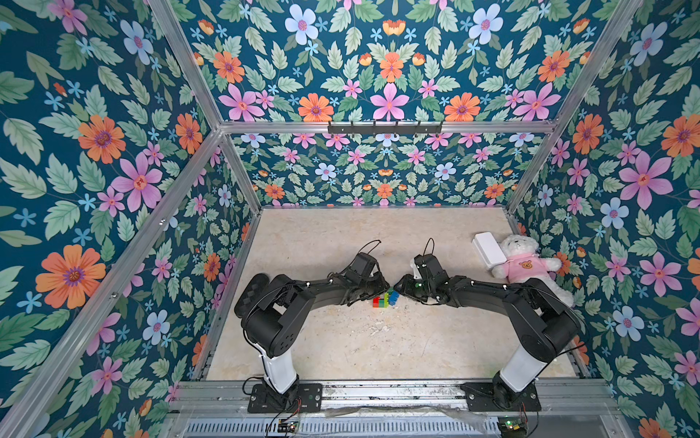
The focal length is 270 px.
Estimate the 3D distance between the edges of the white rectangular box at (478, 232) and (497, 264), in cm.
13.9
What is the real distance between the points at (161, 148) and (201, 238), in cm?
30.1
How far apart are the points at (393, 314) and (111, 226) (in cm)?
78.1
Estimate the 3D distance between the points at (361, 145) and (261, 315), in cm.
73.6
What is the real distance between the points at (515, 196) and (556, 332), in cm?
84.3
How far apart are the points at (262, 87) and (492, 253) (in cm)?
98.6
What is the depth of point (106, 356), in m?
0.58
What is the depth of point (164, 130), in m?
0.73
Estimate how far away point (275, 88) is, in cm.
85.4
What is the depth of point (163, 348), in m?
0.73
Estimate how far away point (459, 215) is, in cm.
120.9
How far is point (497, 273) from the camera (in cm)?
95.8
